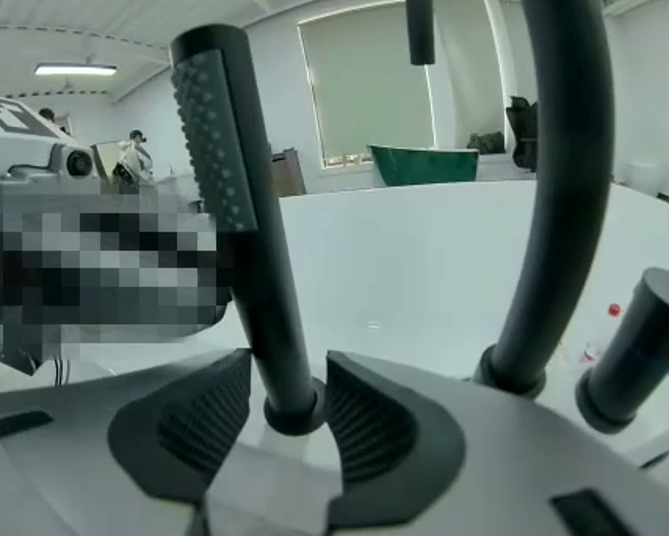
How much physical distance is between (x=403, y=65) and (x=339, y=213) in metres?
3.201

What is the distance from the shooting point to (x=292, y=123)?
9.758 ft

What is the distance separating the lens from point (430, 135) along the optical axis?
2889 millimetres

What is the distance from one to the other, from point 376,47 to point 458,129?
5.032 feet

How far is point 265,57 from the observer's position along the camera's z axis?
251.0 cm

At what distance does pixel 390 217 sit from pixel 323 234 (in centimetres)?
20.4

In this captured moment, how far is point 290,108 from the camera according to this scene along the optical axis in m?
2.880

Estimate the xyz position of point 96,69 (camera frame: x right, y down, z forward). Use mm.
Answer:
(-3054, -2614, 1417)

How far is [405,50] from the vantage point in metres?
2.378

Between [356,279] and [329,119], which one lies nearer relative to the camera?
[356,279]

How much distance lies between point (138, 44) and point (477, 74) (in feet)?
15.546

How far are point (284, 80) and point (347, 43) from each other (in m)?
1.037

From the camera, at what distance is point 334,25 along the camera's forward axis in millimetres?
2268

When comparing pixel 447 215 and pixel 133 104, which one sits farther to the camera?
pixel 133 104

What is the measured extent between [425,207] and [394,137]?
2.855 metres

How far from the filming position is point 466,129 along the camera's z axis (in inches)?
107.95

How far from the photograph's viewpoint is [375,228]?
0.704 m

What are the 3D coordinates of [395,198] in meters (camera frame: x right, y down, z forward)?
(0.179, -0.194, 0.663)

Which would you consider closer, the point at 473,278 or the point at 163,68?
the point at 473,278

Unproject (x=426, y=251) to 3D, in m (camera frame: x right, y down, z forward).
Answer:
(0.274, -0.044, 0.700)

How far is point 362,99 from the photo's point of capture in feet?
9.061
